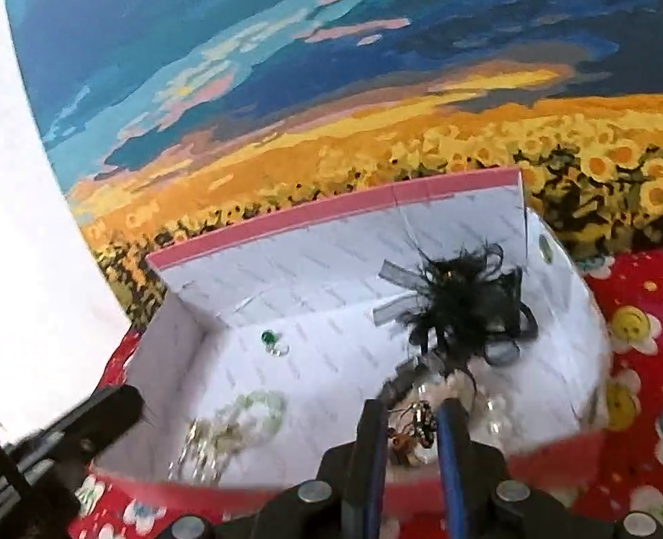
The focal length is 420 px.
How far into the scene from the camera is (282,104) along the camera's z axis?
254mm

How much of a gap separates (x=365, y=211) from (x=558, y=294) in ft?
0.415

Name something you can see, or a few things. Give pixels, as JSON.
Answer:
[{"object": "small dark trinket", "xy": [415, 434]}]

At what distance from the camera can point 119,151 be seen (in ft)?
0.964

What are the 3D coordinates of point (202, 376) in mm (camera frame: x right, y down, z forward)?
(-102, 80, 307)

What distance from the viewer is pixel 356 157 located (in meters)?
0.262

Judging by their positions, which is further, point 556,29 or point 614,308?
point 614,308

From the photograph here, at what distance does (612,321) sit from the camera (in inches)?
8.14

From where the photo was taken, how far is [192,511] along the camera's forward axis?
21.1 centimetres

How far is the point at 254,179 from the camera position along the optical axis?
0.286 metres

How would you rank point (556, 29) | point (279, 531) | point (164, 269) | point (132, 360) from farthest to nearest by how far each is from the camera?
point (164, 269)
point (132, 360)
point (556, 29)
point (279, 531)

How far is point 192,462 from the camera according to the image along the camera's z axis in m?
0.241

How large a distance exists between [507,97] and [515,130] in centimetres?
2.2

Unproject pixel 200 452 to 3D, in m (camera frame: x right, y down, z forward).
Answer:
(-0.089, 0.115, 0.245)

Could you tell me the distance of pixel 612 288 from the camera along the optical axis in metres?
0.226

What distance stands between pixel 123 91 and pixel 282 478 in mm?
286

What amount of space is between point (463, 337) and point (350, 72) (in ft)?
0.558

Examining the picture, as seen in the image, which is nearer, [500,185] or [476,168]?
[500,185]
